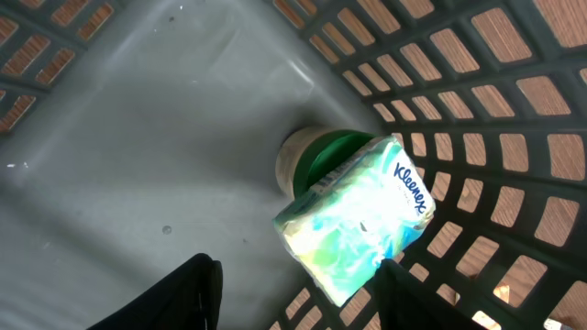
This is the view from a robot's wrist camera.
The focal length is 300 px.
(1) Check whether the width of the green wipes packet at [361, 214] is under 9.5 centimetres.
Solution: yes
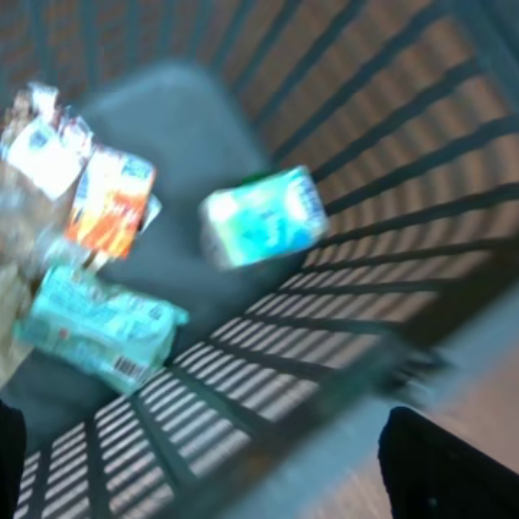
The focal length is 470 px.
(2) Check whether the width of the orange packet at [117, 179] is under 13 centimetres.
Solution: yes
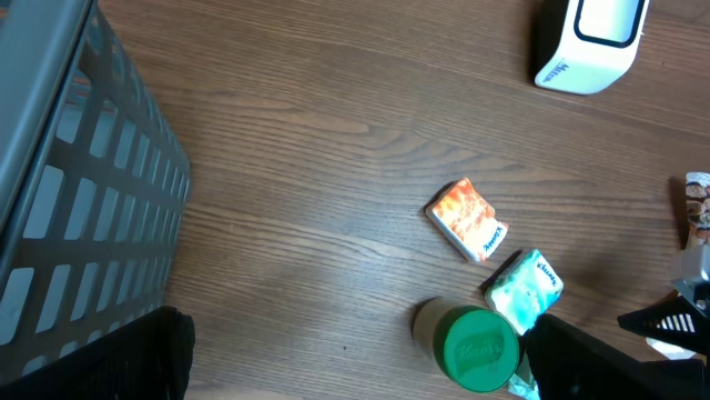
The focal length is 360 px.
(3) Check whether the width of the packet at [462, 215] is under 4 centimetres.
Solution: no
